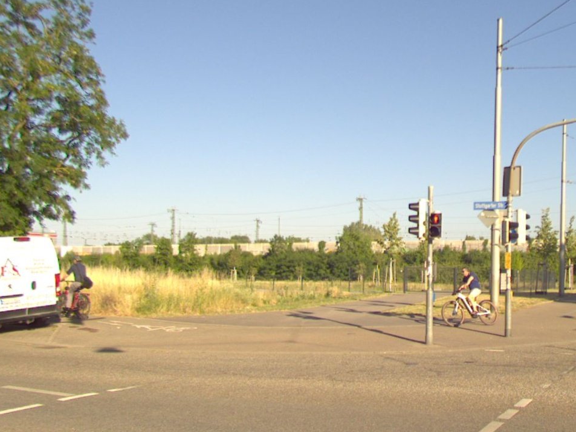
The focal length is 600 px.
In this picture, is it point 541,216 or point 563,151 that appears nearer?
point 563,151

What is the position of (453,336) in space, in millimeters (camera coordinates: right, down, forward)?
(4142, 2928, 14592)

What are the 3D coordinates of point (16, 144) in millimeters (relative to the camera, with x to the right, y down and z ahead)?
(-10863, -2758, 26974)

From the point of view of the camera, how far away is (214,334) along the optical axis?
1598cm

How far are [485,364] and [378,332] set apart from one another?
5714mm

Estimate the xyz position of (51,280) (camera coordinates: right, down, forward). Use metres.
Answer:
(-6.32, 1.74, 17.62)

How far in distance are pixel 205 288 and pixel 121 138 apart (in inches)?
488

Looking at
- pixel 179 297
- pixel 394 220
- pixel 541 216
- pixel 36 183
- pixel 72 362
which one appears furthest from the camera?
pixel 394 220

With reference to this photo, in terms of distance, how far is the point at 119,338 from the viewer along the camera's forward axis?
1595cm

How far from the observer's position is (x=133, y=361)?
1104 cm

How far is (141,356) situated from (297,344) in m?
3.37

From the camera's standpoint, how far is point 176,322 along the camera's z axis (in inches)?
745

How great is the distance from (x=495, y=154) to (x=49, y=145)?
68.4 feet

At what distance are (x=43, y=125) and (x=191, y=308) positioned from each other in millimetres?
14514

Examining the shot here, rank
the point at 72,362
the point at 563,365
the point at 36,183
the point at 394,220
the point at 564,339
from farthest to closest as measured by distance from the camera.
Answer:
1. the point at 394,220
2. the point at 36,183
3. the point at 564,339
4. the point at 72,362
5. the point at 563,365

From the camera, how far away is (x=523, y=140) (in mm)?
14559

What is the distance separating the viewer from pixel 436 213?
13198 millimetres

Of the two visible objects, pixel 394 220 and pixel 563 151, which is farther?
pixel 394 220

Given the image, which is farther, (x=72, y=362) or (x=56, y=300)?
(x=56, y=300)

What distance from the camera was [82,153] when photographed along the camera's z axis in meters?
34.0

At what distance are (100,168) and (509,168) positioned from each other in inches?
917

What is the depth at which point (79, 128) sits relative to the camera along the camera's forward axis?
3023cm

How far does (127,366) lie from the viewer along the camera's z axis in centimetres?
1039
